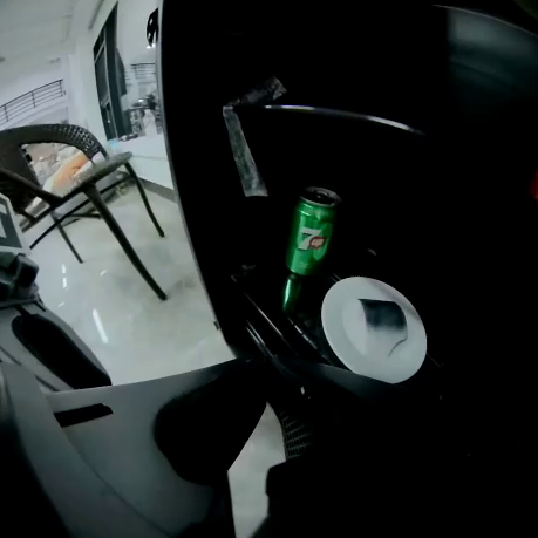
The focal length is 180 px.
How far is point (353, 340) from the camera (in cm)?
18.4
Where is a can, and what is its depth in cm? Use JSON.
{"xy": [314, 216], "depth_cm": 18.3}
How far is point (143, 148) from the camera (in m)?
0.947
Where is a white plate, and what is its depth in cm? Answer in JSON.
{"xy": [387, 359], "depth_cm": 16.7}
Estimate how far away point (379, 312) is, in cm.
19.7
